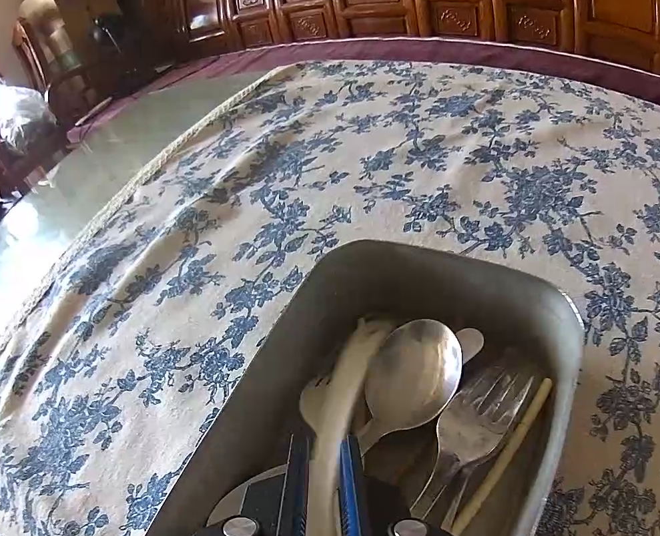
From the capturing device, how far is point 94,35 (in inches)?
52.36

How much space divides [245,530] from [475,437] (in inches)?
4.28

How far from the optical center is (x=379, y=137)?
382 mm

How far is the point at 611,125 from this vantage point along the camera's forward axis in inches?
13.64

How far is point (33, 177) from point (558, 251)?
1.586 m

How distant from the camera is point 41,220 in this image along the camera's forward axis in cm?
49.4

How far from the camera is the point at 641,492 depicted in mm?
128

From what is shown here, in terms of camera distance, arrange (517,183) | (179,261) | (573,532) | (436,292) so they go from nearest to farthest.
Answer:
(573,532)
(436,292)
(517,183)
(179,261)

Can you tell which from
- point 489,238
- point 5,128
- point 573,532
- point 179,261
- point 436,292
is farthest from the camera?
point 5,128

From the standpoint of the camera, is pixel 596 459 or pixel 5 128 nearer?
pixel 596 459

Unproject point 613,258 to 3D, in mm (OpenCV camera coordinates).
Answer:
(184, -15, 223)

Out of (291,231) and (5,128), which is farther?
(5,128)

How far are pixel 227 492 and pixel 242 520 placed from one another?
0.096m

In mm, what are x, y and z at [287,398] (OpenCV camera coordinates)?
(-20, 61, 185)

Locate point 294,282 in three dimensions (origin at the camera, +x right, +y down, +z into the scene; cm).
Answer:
(-2.3, 0.9, 26.6)

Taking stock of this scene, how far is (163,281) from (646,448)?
33.7cm

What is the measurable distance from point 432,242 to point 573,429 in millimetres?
148

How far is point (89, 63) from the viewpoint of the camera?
1378 mm

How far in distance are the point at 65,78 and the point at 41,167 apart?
386 millimetres

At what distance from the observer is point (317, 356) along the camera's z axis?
0.666 feet

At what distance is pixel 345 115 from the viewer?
436 millimetres

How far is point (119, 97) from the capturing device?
1.373 m
